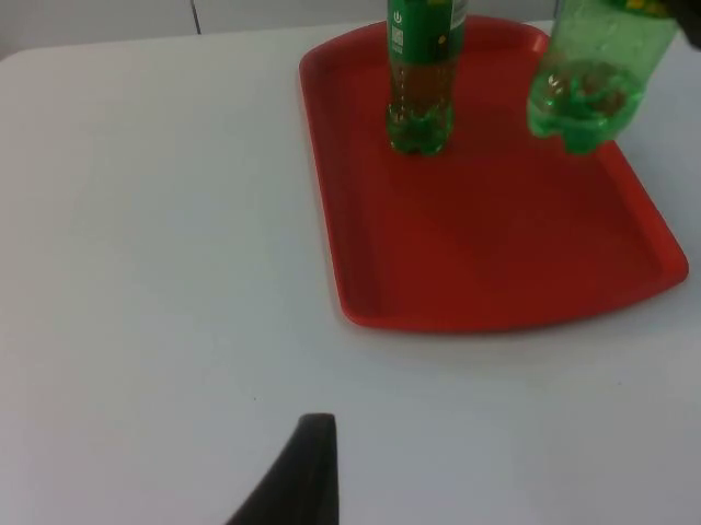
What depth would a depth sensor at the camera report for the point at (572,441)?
The picture puts the point at (572,441) at a depth of 41.8 centimetres.

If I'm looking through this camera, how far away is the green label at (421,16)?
In this image, the depth of the green label at (421,16) is roughly 48.2 centimetres.

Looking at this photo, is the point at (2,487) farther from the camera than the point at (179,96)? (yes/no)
no

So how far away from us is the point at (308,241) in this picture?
The distance between the lens and the point at (308,241) is 53.0 centimetres.

